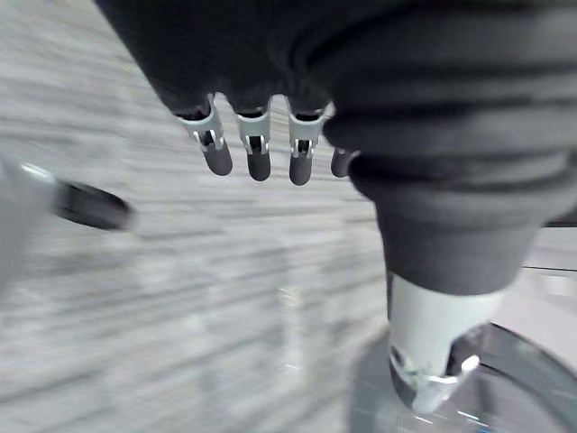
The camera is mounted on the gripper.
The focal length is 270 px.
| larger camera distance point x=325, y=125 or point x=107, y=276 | Point x=107, y=276 |
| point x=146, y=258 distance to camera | 52 cm |
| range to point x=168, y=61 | 7 cm |
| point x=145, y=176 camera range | 55 cm |
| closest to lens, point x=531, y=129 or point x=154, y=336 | Point x=531, y=129 |
